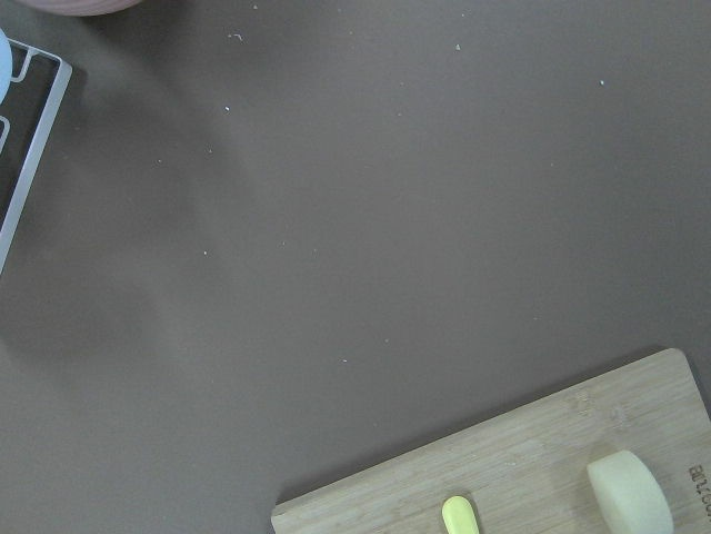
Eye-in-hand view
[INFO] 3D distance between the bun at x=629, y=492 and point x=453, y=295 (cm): 17.5
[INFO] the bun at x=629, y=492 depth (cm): 34.2
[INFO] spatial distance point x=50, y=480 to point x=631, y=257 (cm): 47.7
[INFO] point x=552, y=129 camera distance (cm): 39.6
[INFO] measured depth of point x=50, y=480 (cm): 39.4
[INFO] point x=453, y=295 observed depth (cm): 39.6
